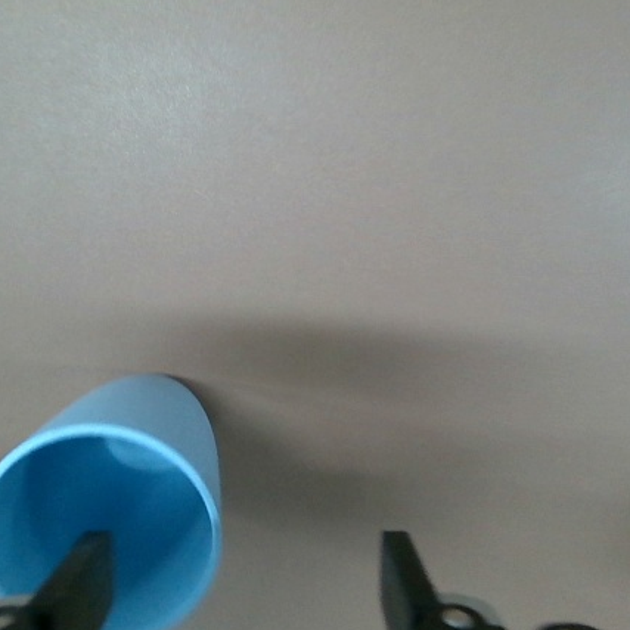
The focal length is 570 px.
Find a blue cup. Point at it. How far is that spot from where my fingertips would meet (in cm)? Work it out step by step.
Where the fingertips would meet: at (246, 553), depth ~ 16.4 cm
Blue cup: at (124, 464), depth ~ 26.5 cm
Forward = object depth - fingertip depth = 26.5 - 16.4 = 10.1 cm
Right of the fingertips ~ -6.3 cm
Down from the fingertips ~ -0.3 cm
Distance = sqrt(forward**2 + right**2 + down**2) = sqrt(10.1**2 + (-6.3)**2 + (-0.3)**2) = 11.9 cm
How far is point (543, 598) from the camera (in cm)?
30.7
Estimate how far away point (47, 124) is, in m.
0.238
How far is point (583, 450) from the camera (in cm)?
28.7
